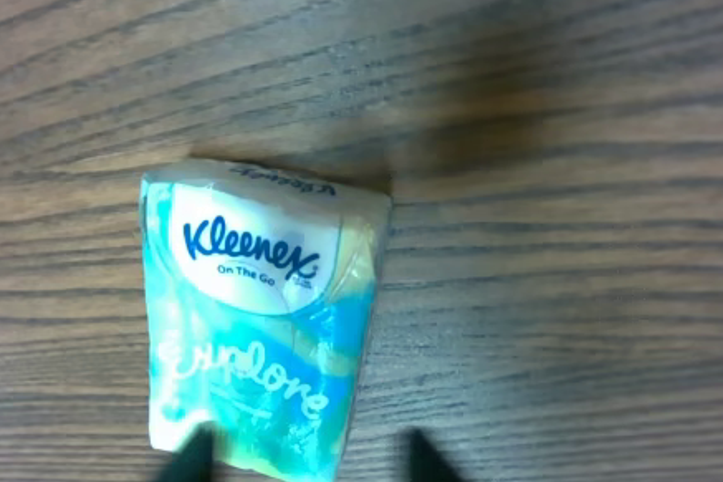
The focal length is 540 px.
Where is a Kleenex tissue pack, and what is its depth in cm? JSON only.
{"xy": [262, 237], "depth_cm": 10.1}
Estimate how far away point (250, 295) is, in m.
0.10
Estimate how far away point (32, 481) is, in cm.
19.6
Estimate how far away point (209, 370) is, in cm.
11.0
